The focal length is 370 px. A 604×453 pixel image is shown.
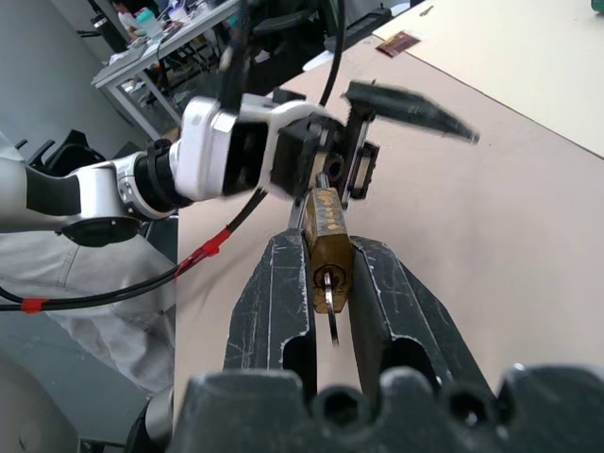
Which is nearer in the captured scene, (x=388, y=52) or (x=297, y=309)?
(x=297, y=309)

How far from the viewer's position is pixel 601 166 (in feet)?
0.879

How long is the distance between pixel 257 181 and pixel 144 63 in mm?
1596

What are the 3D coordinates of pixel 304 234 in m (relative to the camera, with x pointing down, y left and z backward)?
(0.003, -0.002, -0.098)

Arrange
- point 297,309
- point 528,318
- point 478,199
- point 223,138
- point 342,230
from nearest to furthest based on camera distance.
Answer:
point 297,309
point 342,230
point 223,138
point 528,318
point 478,199

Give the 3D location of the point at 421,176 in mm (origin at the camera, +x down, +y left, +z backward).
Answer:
(-43, -114, -336)

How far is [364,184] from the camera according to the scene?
0.214 m

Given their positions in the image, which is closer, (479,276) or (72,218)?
(479,276)

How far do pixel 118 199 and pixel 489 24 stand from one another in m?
0.501

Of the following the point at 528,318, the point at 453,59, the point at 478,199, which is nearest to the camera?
the point at 528,318

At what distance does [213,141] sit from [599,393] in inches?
6.24

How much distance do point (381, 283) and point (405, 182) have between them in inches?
11.25

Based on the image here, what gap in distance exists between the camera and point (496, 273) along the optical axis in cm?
24.6

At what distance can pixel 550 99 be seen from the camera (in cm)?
33.6

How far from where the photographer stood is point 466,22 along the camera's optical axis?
0.514m

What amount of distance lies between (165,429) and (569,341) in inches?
12.92

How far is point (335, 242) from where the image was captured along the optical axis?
0.282ft

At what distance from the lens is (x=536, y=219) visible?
261 mm

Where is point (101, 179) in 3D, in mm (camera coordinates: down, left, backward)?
(-39, 171, -329)

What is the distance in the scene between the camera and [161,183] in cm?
31.2

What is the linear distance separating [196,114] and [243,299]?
12.4cm

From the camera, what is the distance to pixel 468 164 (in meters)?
0.324

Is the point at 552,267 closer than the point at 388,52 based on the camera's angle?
Yes
